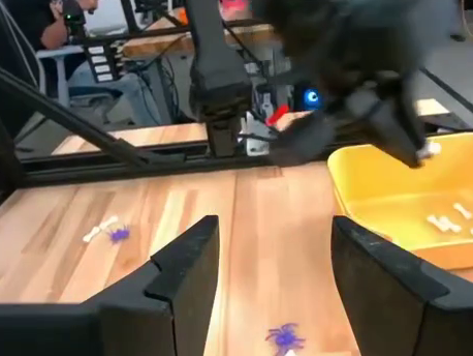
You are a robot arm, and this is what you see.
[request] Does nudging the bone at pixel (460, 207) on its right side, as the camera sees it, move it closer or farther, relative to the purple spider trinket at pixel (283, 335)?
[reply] closer
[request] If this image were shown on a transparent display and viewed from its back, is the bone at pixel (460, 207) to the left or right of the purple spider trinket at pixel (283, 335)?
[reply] left
